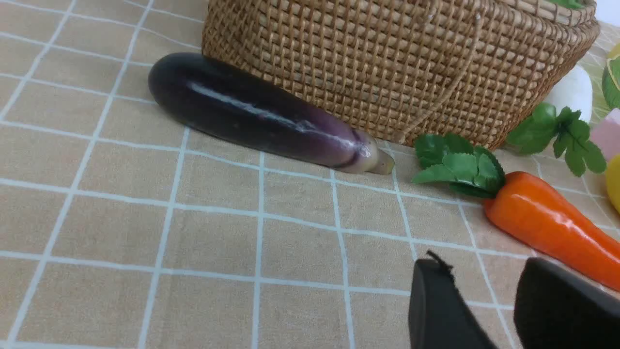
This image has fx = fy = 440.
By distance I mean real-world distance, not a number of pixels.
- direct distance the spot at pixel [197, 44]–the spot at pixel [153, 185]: 14.9 centimeters
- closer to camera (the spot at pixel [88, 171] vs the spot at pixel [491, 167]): the spot at pixel [88, 171]
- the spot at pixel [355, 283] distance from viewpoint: 24.0 centimeters
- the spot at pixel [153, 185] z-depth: 24.1 centimeters
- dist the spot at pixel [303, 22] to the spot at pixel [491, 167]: 15.1 centimeters
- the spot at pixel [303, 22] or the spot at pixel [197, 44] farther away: the spot at pixel [197, 44]
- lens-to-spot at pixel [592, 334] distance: 8.9 centimeters
